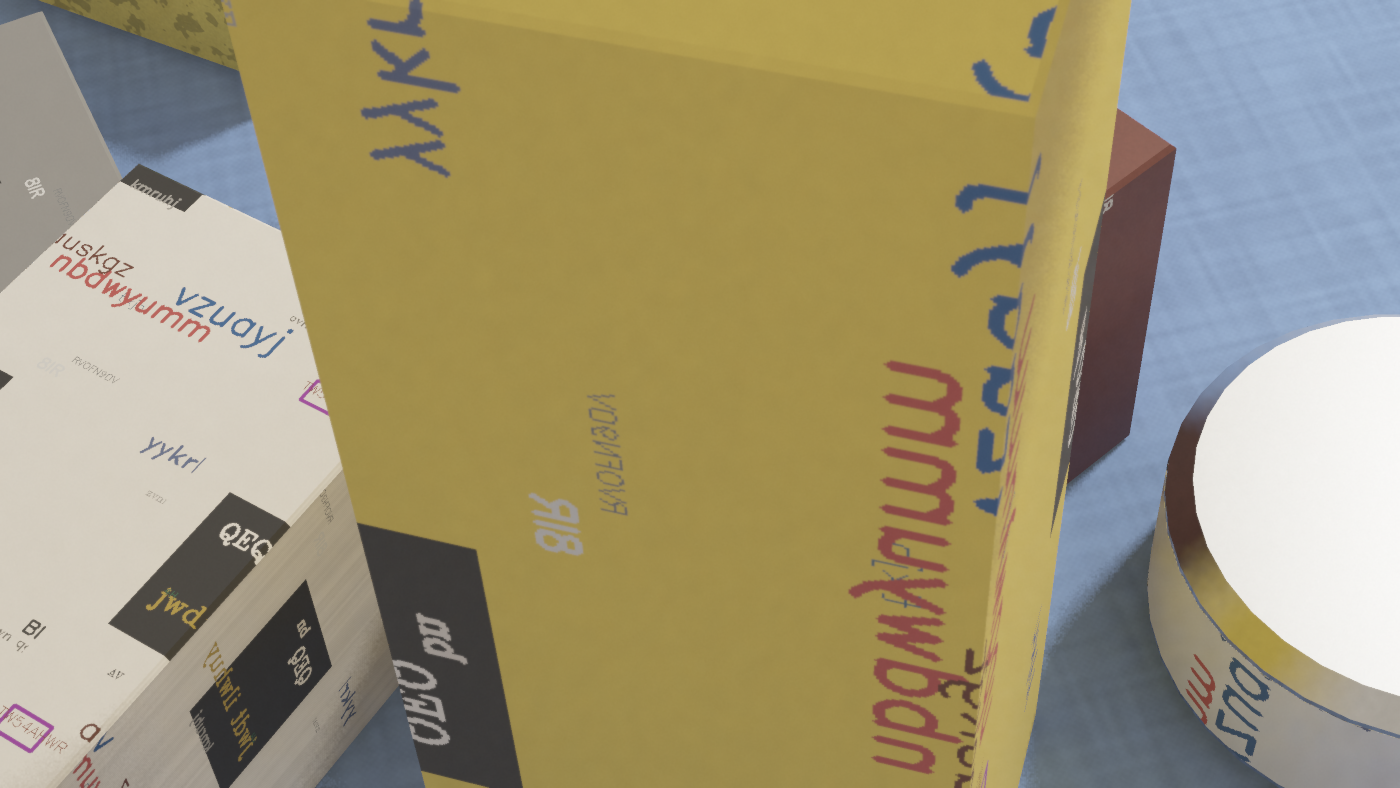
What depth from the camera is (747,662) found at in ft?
0.867

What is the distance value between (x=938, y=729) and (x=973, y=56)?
0.097 m

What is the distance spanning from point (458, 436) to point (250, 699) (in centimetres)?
12.5

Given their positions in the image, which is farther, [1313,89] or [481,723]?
[1313,89]

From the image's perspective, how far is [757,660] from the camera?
0.864ft

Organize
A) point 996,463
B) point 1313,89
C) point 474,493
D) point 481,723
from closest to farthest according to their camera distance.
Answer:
point 996,463
point 474,493
point 481,723
point 1313,89

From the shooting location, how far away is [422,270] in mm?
227

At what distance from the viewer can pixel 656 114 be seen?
20.1 cm

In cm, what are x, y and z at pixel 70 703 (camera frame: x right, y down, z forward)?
(-8.8, 4.3, 32.7)

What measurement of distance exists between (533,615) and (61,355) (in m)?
0.131

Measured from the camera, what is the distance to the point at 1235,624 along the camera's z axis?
0.362m

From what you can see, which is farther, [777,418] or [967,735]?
[967,735]

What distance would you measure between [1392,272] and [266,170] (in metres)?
0.287

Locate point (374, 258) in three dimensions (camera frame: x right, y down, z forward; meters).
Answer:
(-0.032, -0.013, 0.227)

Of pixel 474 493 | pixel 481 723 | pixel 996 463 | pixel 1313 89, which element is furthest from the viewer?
pixel 1313 89

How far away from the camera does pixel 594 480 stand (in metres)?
0.245

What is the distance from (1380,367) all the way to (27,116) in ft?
0.837

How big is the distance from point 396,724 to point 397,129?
7.92 inches

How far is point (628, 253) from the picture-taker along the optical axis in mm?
216

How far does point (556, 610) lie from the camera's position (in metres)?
0.268

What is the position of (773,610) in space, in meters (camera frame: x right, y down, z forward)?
(0.008, 0.023, 0.254)

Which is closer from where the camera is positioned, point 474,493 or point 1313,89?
point 474,493

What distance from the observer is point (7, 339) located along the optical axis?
37.0cm
